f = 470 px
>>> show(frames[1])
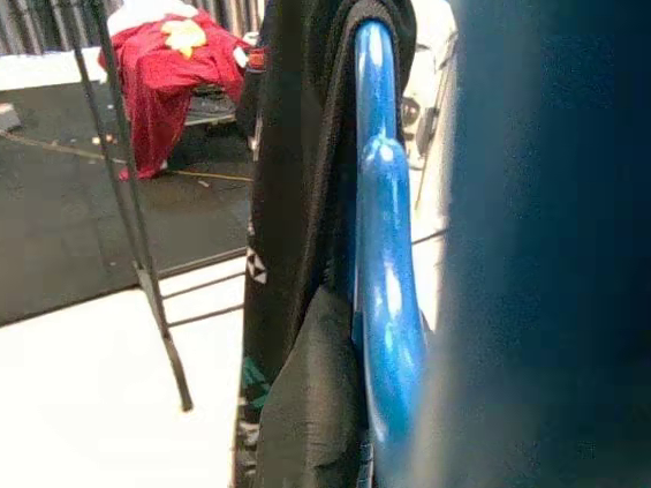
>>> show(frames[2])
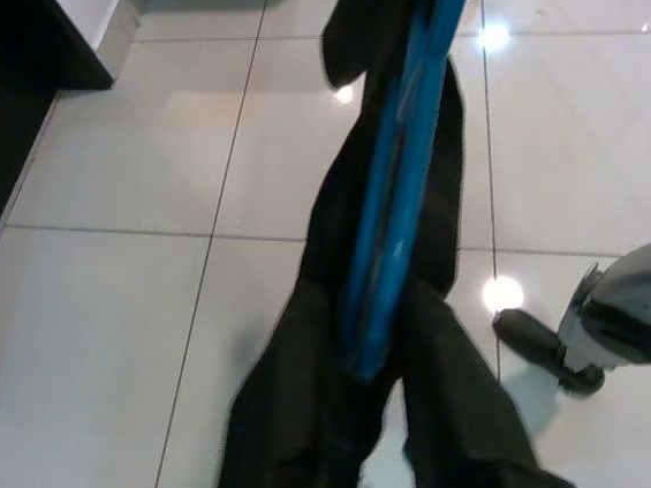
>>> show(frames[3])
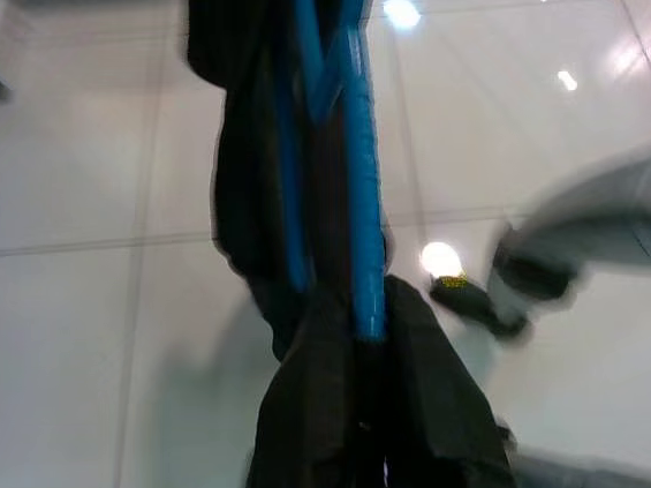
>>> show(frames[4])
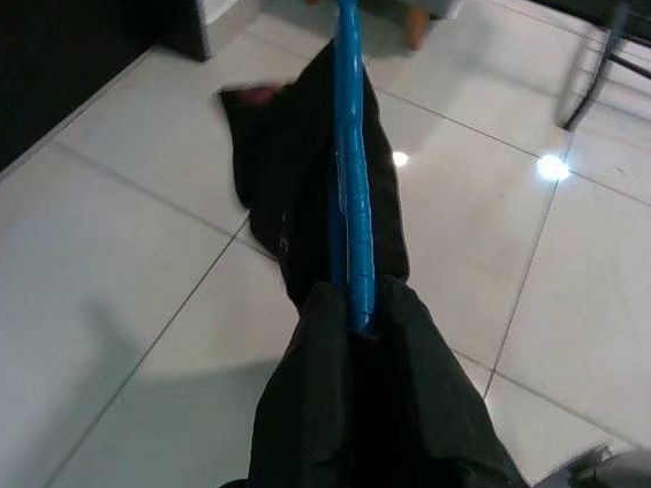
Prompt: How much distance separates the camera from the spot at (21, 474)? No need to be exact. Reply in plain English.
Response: I'd say 64 centimeters.

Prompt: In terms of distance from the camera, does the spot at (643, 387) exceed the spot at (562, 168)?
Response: nope

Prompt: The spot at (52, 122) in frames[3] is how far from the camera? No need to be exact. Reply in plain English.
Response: Roughly 100 centimeters from the viewpoint.

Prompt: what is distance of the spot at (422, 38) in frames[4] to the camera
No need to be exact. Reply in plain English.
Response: Roughly 120 centimeters from the viewpoint.

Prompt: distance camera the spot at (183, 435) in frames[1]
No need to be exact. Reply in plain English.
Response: Roughly 94 centimeters from the viewpoint.

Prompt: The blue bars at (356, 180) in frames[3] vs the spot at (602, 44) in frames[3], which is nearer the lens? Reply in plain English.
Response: The blue bars at (356, 180) in frames[3] is the nearer one.

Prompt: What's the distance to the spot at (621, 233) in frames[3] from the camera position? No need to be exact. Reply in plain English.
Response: It's about 36 centimeters away.

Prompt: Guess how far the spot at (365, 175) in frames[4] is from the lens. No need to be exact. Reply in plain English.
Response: 12 centimeters, roughly.

